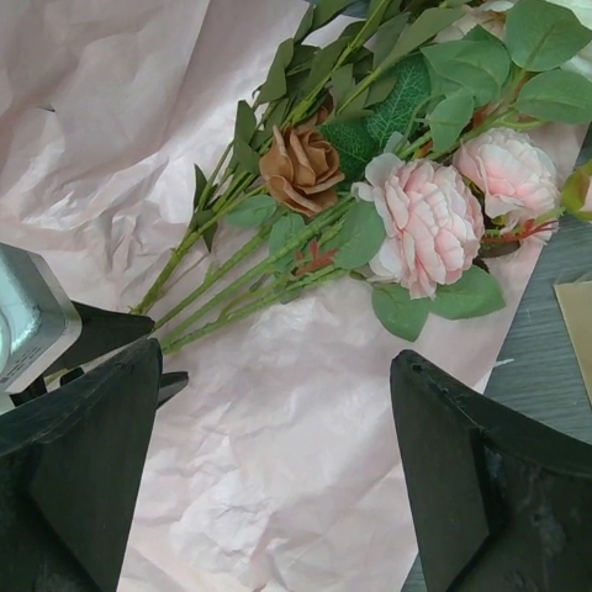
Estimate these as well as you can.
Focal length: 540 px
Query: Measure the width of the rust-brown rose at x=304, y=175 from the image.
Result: 39 mm
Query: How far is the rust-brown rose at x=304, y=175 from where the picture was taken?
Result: 267 mm
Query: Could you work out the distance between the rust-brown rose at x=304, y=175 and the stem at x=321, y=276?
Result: 66 mm
